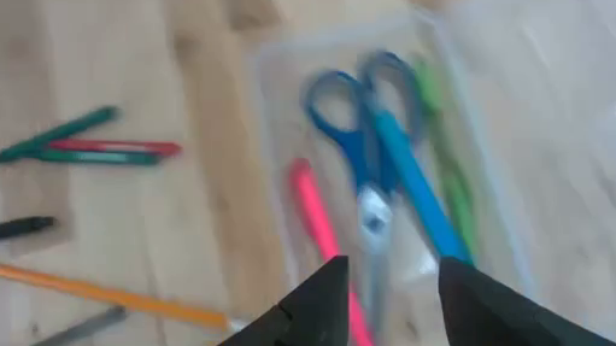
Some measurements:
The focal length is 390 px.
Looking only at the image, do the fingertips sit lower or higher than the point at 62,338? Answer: higher
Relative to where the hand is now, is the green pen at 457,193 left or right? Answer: right
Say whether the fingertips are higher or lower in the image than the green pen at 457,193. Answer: lower
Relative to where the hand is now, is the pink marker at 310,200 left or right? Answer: left
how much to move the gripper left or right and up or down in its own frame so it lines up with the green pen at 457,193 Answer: 5.2 cm right, 2.6 cm down
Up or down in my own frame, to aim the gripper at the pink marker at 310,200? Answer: down
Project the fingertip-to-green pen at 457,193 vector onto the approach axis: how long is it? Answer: 14.1 cm
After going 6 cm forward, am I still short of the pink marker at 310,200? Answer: yes
